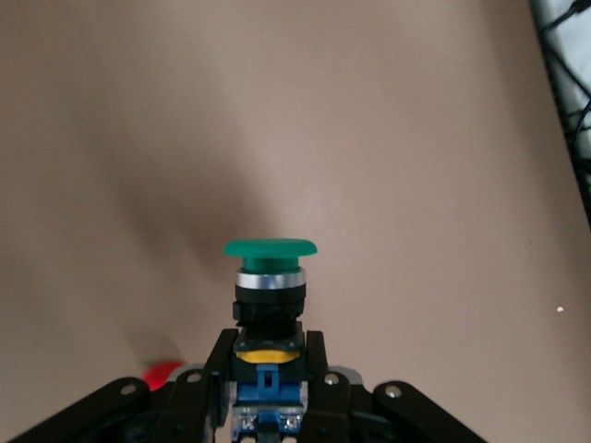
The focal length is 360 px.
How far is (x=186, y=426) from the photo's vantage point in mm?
89

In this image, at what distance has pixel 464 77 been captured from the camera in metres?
0.325

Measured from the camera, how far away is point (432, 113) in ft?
1.068

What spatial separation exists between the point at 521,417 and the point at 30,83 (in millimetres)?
565

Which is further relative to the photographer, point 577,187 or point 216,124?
point 577,187

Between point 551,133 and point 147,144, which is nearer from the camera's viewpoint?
point 147,144

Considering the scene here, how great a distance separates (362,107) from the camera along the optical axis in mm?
317

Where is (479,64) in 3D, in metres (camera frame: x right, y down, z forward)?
(0.167, -0.146, 0.325)

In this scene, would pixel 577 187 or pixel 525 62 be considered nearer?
pixel 525 62

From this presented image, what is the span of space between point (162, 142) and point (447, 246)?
27.8cm

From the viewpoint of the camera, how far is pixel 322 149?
317 mm

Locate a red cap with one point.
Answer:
(162, 373)

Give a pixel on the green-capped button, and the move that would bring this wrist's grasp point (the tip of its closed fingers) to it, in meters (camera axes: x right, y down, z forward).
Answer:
(271, 246), offset (0.001, -0.051, -0.026)

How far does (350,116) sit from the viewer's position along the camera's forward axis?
317 millimetres

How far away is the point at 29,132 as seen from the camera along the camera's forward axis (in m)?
0.285

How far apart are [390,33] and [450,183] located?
0.477 feet

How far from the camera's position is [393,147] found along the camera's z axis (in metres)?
0.325

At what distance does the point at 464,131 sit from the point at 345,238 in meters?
0.150

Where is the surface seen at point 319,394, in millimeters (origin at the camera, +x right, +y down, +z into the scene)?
(7, 53, 109)
